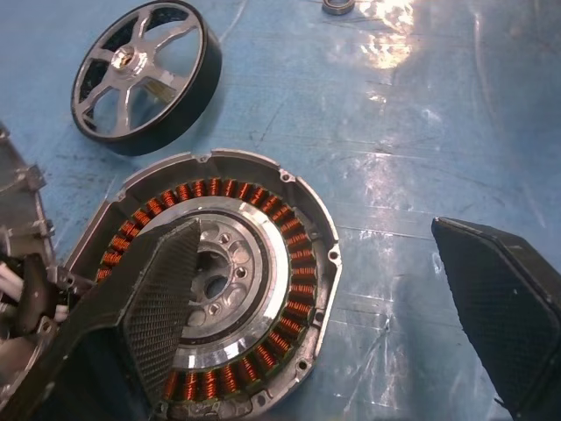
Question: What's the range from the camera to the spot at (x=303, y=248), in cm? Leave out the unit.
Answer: 12.1

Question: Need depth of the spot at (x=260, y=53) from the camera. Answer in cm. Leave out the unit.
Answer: 20.4

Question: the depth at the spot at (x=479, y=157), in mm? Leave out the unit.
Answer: 159

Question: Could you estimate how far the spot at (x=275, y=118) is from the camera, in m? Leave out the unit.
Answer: 0.180

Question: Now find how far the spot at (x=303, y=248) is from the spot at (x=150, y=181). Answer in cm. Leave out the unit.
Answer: 6.5

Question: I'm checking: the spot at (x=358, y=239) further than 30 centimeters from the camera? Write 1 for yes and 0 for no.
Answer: 0

